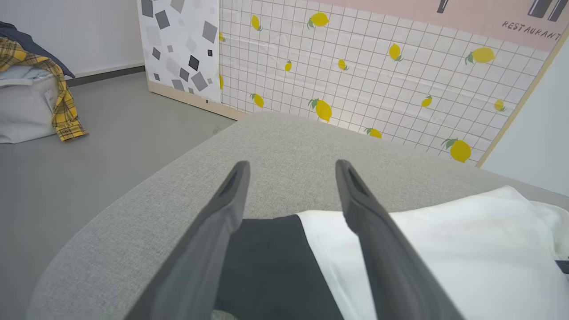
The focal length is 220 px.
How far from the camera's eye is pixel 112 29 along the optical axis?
1347 millimetres

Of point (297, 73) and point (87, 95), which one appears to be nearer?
point (297, 73)

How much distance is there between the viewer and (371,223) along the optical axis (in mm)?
72

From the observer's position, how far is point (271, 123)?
0.47m

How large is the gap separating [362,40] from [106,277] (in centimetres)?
95.5

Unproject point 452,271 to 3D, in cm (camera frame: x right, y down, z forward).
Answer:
(17.3, 11.5, 22.1)

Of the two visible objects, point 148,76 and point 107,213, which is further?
point 148,76

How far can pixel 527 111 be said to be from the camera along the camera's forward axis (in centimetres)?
74.8

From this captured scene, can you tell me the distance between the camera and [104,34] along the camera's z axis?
1.32 metres

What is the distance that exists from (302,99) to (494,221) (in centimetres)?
83.9

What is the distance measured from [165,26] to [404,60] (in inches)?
45.16

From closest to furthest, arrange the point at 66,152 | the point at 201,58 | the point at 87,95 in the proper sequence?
the point at 66,152, the point at 201,58, the point at 87,95

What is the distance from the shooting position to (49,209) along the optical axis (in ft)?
2.09

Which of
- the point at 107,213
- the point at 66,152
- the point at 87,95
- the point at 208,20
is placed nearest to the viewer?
the point at 107,213

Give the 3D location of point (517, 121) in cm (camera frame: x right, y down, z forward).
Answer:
(88.1, -14.5, 77.5)

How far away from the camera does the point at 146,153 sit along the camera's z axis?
0.90 m

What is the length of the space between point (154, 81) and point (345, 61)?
1130mm

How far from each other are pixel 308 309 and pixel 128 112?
1.35 m

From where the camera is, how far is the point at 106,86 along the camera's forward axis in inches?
54.14

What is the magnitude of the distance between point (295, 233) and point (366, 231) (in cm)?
17.3

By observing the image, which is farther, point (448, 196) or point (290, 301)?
point (448, 196)

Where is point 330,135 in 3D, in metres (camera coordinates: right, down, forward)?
(0.095, -0.053, 0.446)

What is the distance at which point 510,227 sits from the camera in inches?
10.68
